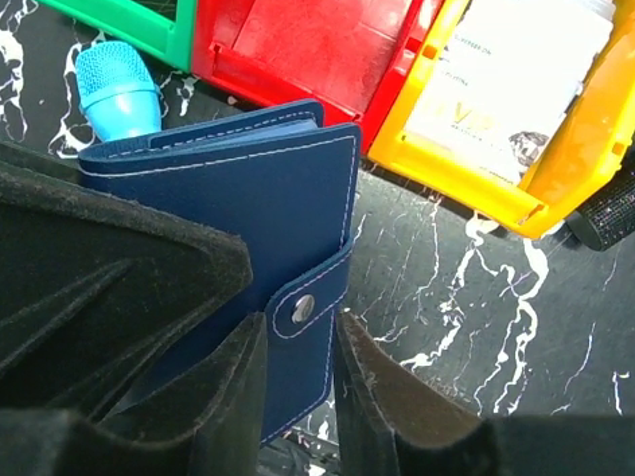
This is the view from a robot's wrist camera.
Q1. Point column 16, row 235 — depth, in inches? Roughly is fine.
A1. Point column 16, row 235 has a depth from the camera of 3 in.

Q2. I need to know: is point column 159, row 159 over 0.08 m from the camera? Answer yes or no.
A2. yes

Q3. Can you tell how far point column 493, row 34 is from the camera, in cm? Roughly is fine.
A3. The camera sees point column 493, row 34 at a depth of 34 cm.

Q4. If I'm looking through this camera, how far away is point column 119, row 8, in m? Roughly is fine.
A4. From the viewpoint of this photo, point column 119, row 8 is 0.31 m away.

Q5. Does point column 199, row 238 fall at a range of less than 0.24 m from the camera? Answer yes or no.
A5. yes

